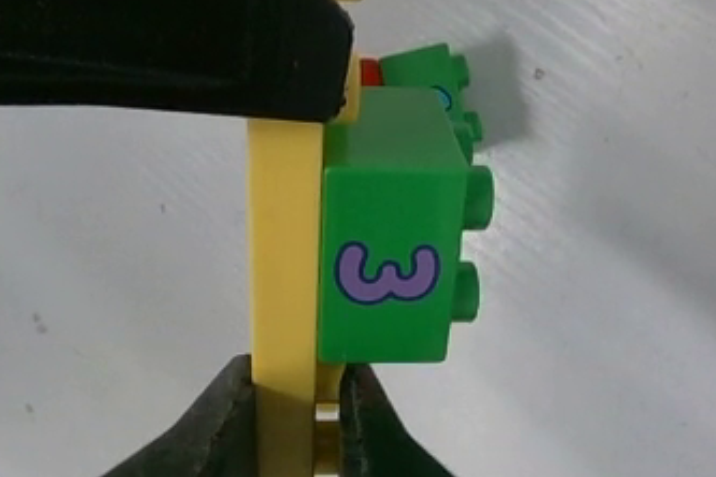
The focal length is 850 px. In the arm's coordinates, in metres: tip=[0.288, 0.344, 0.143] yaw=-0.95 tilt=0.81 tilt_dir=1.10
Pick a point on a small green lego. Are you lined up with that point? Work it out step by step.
Small green lego: pixel (403, 190)
Spot straight below the gripper: (499, 265)
Offset right in the image ≈ 0.028 m, after correcting for the viewing angle (in raw pixels, the point is left of the landing spot)
Offset up in the image ≈ 0.035 m
Image right, in the arm's axes = (cos(yaw), sin(yaw)) = (cos(-0.95), sin(-0.95)) = (0.582, -0.813)
Image up, in the arm's axes = (-sin(yaw), cos(yaw)) = (0.813, 0.582)
Move = offset right × image right + offset up × image up = 0.028 × (0.582, -0.813) + 0.035 × (0.813, 0.582) = (0.045, -0.002) m
Target = tip + move = (0.288, 0.344) + (0.045, -0.002) = (0.333, 0.342) m
Distance to move = √(0.045² + (-0.002)²) = 0.045 m
Lined up (within 0.02 m)? 0.045 ≥ 0.02, so no
